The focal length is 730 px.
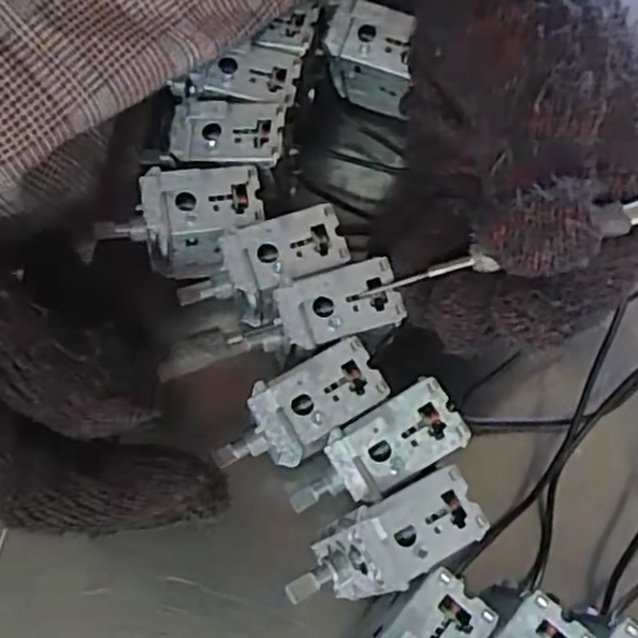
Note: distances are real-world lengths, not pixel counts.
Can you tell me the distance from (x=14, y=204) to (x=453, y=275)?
0.437ft

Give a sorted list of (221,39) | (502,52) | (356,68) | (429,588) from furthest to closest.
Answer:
(356,68) > (221,39) > (502,52) > (429,588)

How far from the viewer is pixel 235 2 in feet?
0.811

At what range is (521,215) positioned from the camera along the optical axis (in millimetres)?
198

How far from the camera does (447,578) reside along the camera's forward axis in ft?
0.643

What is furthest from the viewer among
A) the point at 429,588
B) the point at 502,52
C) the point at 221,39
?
the point at 221,39

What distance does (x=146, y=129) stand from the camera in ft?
0.921

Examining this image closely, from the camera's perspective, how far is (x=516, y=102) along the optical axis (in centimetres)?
21.7

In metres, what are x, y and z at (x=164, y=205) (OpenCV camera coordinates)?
(-0.050, -0.036, 0.236)

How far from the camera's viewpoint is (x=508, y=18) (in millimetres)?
219

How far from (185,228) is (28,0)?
0.076 metres

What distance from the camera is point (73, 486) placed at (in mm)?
197

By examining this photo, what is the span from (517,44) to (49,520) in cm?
18.8

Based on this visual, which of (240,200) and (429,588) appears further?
(240,200)

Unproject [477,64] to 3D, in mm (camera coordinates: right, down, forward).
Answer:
(47, -75, 226)

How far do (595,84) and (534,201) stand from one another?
0.043m

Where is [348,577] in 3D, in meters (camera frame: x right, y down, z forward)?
(0.008, 0.072, 0.201)

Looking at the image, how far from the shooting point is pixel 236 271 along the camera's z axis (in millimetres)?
230

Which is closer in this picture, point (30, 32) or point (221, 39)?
point (30, 32)

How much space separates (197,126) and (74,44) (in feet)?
0.167

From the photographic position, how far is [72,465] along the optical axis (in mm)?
198

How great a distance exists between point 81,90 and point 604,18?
0.493ft

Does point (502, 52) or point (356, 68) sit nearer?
point (502, 52)
